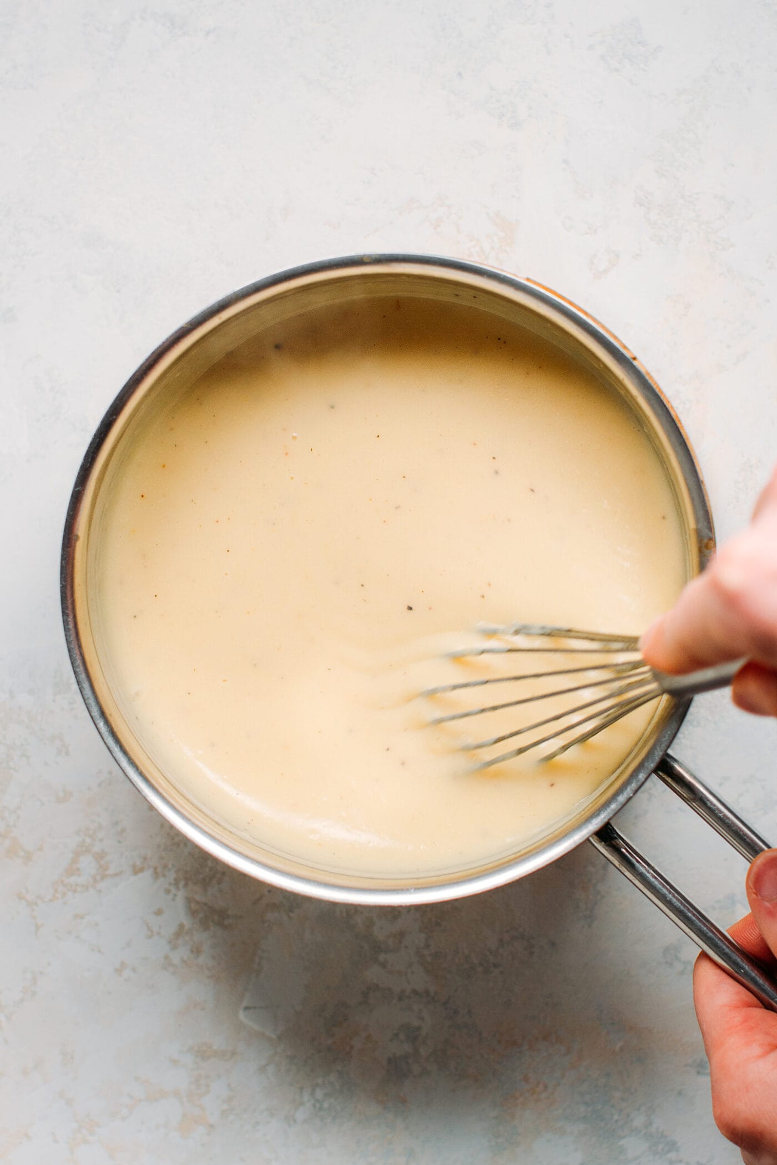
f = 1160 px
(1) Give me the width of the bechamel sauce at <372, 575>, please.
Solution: 190 mm
